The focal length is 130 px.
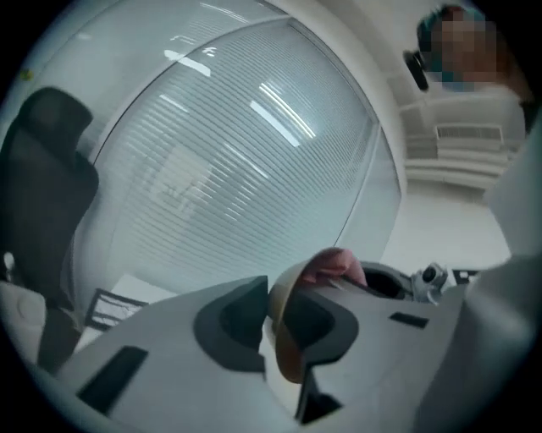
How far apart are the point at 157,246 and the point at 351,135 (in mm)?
1040

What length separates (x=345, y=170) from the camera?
61.1cm

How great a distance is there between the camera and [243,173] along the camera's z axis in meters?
0.41

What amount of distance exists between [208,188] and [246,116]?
0.27 m

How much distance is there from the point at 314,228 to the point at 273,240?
215mm

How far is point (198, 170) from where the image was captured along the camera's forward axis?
345 millimetres

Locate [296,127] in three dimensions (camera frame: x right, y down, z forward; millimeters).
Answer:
(102, -358, 449)

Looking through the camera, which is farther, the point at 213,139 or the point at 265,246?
the point at 265,246

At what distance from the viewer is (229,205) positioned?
1.335ft

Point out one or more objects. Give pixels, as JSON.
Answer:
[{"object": "brown bowl", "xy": [284, 354]}]

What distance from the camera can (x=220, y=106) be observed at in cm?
32.1

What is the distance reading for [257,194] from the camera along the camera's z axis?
0.44 meters

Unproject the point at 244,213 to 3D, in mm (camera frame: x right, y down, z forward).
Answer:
(-93, -8, 432)

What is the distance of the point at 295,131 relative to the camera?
0.45 meters

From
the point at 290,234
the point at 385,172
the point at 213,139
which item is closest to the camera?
the point at 213,139

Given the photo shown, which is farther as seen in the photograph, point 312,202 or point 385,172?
point 385,172

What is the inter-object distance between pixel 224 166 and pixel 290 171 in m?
0.24

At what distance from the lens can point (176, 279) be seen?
36.1 centimetres
